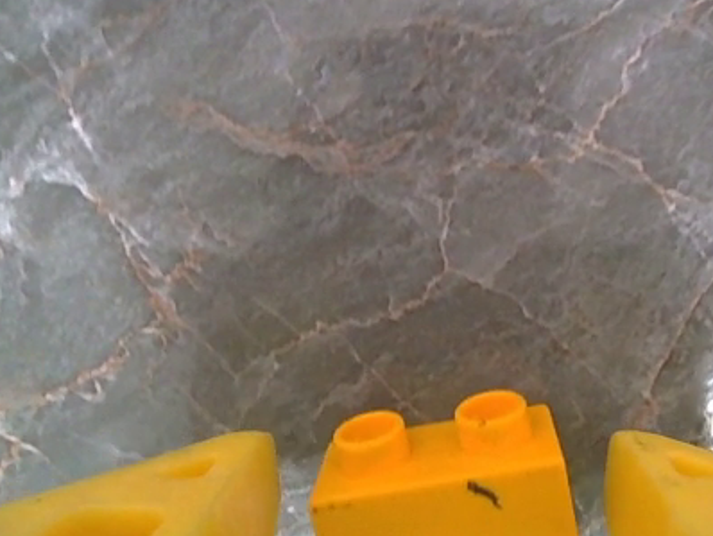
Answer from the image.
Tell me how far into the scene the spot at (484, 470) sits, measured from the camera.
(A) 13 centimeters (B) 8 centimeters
B
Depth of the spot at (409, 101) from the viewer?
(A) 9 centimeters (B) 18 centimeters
A
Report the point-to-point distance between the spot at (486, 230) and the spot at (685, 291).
3 centimeters
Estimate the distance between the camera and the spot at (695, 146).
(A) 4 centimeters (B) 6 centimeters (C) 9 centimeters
C
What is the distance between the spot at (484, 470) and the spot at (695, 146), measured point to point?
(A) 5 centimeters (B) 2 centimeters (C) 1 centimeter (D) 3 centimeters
A
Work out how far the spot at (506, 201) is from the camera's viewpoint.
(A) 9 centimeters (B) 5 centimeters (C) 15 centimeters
A
